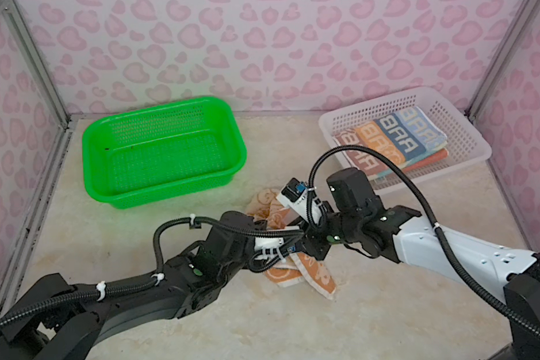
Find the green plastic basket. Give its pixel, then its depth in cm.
(131, 158), 113.6 cm
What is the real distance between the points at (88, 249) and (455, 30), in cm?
102.4
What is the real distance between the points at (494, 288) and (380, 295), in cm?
43.6
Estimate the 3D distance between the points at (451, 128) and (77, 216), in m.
0.954
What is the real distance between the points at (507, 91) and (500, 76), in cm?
4.4
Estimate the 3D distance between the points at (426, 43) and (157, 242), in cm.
85.1
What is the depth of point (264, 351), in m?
0.828
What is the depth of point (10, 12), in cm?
98.0
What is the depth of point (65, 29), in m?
1.051
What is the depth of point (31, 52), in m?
1.067
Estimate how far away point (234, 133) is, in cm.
107.2
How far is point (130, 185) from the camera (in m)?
1.075
